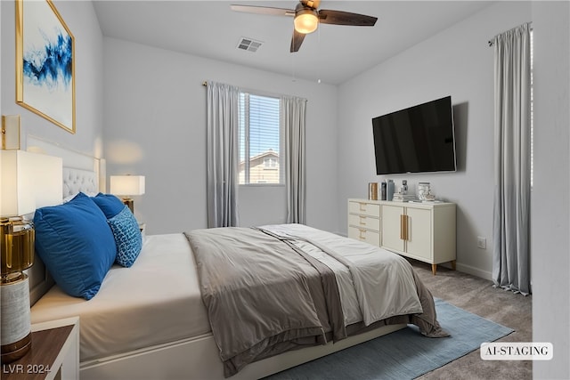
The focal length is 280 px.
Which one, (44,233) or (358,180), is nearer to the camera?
(44,233)

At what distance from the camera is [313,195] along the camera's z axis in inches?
202

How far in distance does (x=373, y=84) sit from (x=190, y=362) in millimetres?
4511

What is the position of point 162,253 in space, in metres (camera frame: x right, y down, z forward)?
(-0.90, 0.46, 2.02)

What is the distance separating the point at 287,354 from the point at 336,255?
68 centimetres

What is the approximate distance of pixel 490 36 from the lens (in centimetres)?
294

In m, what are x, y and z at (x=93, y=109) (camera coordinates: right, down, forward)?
(-2.13, -0.89, 3.07)

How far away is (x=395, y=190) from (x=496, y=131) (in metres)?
1.47

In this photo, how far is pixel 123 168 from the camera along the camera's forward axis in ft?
12.3

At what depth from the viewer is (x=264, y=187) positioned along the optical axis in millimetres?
4707

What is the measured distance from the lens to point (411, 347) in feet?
5.89

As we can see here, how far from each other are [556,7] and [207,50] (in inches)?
162

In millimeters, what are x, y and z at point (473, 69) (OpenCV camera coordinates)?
(2134, -1362, 3117)

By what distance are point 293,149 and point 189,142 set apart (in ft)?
5.71

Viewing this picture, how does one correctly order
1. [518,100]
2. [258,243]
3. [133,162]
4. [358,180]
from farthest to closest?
1. [358,180]
2. [133,162]
3. [518,100]
4. [258,243]

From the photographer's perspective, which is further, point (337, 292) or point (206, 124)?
point (206, 124)

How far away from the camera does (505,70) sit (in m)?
2.75

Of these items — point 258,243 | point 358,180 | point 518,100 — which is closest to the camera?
point 258,243

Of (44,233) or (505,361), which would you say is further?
(505,361)

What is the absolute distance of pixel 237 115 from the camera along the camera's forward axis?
14.3ft

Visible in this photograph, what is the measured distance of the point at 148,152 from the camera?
3875 millimetres

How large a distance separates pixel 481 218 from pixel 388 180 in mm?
1284

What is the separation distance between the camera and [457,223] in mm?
3318
